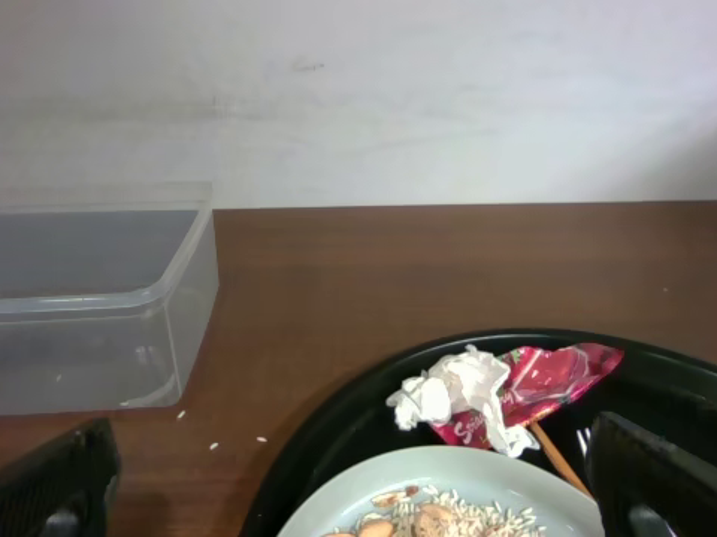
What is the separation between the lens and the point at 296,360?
36.8 cm

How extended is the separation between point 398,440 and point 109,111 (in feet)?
1.648

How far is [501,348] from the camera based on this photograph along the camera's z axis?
35.2 cm

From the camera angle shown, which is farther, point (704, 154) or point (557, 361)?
point (704, 154)

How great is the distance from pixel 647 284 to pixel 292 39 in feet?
1.451

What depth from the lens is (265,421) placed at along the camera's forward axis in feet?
1.038

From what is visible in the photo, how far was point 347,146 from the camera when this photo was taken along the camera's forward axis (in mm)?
588

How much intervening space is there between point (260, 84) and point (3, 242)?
0.997 ft

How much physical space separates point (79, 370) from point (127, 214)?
0.170m

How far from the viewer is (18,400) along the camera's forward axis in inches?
12.24

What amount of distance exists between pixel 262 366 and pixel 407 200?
33.4 centimetres

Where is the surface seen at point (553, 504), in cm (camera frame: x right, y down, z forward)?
(10.0, 12.1, 24.6)

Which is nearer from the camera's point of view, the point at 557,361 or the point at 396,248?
the point at 557,361

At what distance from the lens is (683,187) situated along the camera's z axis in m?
0.621

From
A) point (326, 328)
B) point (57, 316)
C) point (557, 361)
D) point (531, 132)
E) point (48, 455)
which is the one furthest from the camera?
point (531, 132)

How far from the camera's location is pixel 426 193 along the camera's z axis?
0.618 metres

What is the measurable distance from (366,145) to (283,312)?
0.855 feet

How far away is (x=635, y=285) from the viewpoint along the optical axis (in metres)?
0.454

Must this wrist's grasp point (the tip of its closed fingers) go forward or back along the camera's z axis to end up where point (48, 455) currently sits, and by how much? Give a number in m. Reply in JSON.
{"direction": "back", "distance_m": 0.019}

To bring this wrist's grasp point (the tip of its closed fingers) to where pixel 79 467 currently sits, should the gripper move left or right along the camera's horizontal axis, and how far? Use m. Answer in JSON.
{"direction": "left", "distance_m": 0.047}

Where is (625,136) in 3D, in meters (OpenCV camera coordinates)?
(0.325, -0.161, 0.589)

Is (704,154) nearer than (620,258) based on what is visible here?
No

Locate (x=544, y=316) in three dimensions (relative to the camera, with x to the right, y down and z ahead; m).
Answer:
(0.158, 0.041, 0.413)

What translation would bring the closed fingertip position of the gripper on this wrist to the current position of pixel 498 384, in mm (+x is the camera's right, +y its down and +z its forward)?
(85, 35, 194)

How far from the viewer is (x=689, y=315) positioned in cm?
41.3

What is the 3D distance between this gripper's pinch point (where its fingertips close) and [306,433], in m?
0.202

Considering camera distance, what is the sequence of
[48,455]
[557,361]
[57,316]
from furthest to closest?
[557,361] > [57,316] > [48,455]
